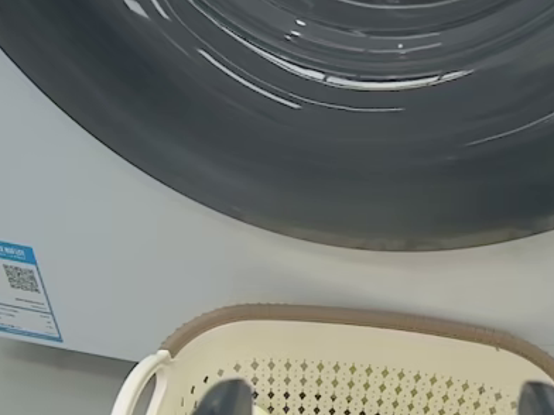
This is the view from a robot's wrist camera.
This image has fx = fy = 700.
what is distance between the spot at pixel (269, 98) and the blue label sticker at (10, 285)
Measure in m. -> 0.303m.
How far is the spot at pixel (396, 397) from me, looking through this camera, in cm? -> 50.8cm.
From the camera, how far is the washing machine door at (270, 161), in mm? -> 402mm.
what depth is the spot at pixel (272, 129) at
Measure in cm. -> 39.7cm.
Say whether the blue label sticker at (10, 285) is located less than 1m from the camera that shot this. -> Yes.
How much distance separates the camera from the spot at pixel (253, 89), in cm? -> 39.5cm.
